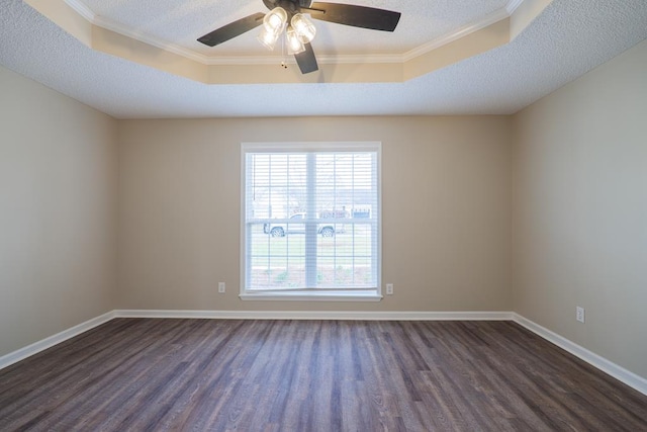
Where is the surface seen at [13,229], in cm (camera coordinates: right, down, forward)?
(-261, 11, 255)

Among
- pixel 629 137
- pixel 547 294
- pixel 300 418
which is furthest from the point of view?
pixel 547 294

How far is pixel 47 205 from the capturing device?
112 inches

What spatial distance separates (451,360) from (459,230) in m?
1.59

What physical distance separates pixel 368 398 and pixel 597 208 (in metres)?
2.40

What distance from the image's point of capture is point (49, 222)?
286cm

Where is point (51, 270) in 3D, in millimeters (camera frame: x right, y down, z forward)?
(-2595, 520, 2875)

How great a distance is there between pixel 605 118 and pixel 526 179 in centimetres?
103

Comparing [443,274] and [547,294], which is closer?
[547,294]

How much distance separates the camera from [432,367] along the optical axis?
2.48m

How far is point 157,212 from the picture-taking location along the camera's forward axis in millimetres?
3748

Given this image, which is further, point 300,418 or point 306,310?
point 306,310

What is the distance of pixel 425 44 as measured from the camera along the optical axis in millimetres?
2545

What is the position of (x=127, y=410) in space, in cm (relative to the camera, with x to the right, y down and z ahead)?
(-126, 125, 195)

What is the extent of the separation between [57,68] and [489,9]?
11.2 feet

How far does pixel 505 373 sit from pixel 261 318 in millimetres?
2546

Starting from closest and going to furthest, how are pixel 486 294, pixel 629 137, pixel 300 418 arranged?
pixel 300 418, pixel 629 137, pixel 486 294

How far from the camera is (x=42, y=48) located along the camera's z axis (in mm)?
2195

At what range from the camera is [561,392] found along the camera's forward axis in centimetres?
215

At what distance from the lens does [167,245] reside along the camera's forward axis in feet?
12.3

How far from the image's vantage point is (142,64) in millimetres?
2467

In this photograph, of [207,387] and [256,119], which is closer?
[207,387]

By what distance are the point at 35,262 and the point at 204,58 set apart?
2.40m
